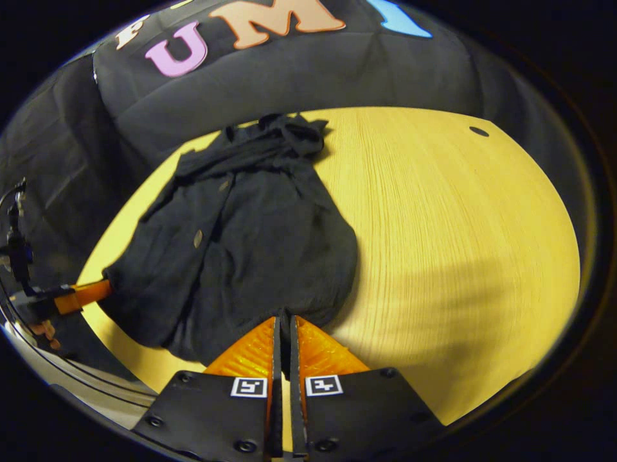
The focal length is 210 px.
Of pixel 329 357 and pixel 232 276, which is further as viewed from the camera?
pixel 232 276

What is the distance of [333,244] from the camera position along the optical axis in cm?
21.2

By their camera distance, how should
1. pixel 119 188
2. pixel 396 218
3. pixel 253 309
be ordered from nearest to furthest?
1. pixel 253 309
2. pixel 396 218
3. pixel 119 188

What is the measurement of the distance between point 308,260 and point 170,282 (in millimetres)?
169

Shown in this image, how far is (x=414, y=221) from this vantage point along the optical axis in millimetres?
222

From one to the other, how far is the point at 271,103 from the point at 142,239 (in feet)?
1.700

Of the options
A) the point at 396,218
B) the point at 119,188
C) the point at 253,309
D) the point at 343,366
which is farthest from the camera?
the point at 119,188

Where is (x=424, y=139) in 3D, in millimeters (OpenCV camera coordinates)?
(233, -207, 336)

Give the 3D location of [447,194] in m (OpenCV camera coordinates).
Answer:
(0.189, -0.061, 0.240)

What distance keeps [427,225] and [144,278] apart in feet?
1.214

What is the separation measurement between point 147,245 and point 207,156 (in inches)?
8.50

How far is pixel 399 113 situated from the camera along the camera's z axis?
43.7cm

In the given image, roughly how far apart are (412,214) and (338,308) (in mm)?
151

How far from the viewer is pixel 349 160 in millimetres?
319

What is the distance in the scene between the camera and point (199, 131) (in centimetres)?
58.4

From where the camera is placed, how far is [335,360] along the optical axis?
0.084 metres

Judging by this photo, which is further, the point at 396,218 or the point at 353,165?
the point at 353,165

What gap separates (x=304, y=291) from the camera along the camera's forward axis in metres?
0.178

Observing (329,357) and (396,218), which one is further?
(396,218)

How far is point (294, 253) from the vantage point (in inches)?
8.12

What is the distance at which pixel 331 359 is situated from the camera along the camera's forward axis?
8.5 cm

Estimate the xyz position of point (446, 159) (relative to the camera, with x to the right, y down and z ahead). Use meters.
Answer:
(0.240, -0.144, 0.288)

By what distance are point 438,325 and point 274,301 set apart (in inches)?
6.09
